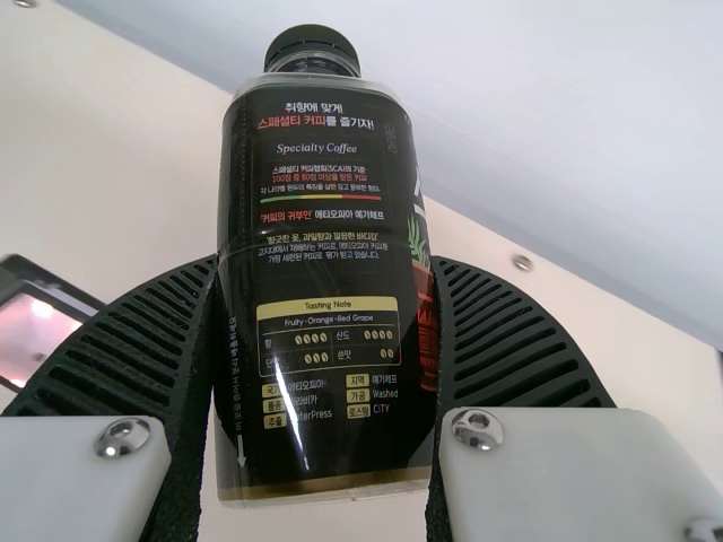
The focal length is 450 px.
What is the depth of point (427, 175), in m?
0.39
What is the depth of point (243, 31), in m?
0.37
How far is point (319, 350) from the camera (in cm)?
9.2
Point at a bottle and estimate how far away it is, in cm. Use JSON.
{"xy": [324, 394], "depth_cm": 8.9}
